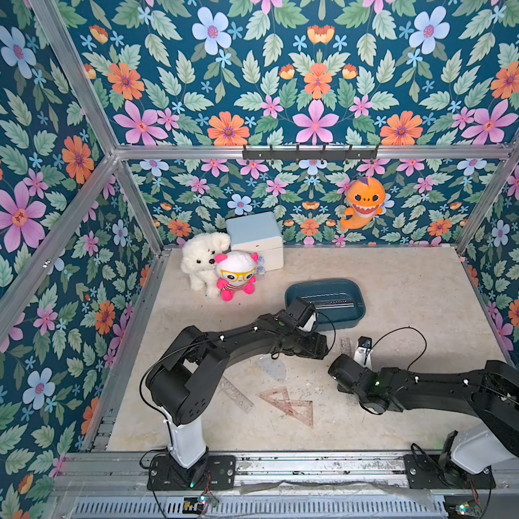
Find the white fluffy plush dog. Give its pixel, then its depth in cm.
(199, 251), 94.9 cm
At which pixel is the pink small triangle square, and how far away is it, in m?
(303, 411), 0.847 m
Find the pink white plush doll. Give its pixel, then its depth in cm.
(237, 270), 95.4 cm
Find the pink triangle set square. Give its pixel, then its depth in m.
(285, 404), 0.857 m
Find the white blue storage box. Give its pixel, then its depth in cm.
(260, 233), 104.3 cm
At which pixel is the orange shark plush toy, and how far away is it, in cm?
(366, 195), 98.3 cm
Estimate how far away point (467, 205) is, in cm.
112.9
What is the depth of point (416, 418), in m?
0.837
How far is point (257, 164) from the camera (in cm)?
100.9
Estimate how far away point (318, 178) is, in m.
1.045
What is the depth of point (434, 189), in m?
1.080
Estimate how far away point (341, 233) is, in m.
1.223
